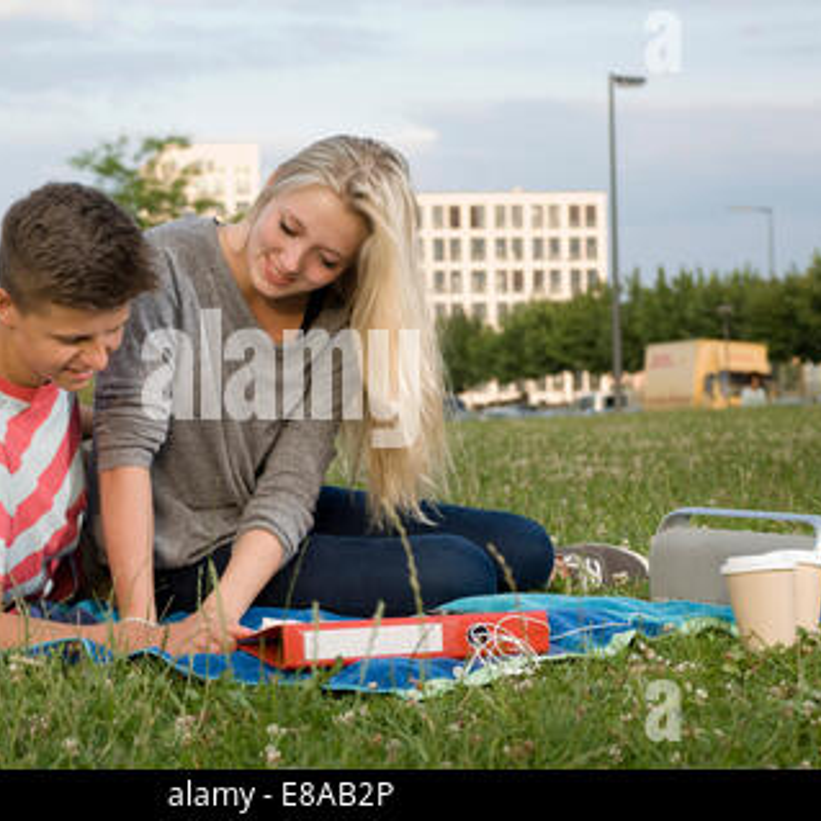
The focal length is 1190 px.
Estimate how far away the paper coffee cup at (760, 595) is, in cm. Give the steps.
Edge pixels: (760, 554), (760, 650)
True size ~ 25.4 cm
Size in the image = 650 - 554 = 96 px
Depth = focal length * true size / size in the image = 1190 * 25.4 / 96 = 314.9 cm
